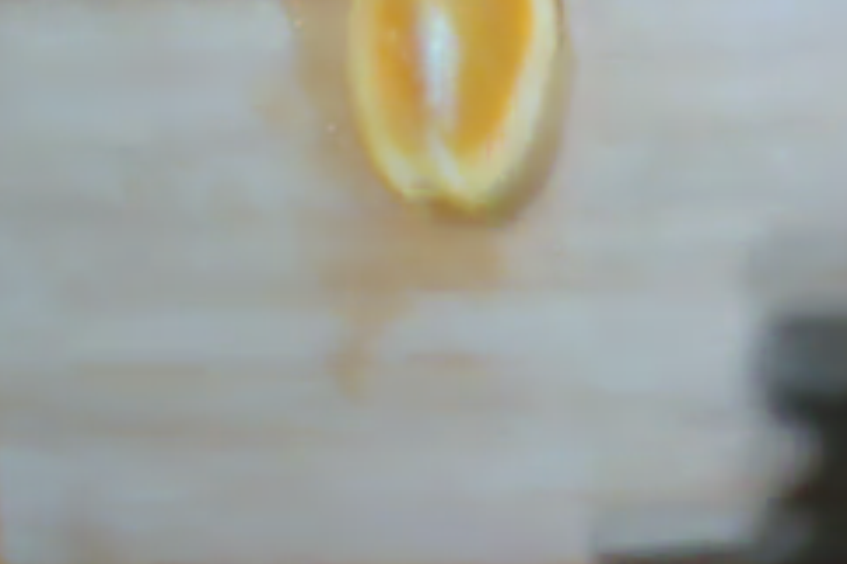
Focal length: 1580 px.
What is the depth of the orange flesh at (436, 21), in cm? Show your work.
Actual span ≈ 3.6 cm
Opposite edges: (380, 16), (530, 31)
Span in the image = √((530 − 380)² + (31 − 16)²) = 151 px
Distance = focal length × actual span ÷ span in the image = 1580 × 3.6 ÷ 151 = 37.7 cm
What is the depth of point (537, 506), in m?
0.427
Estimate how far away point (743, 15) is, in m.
0.392
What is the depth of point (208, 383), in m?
0.429
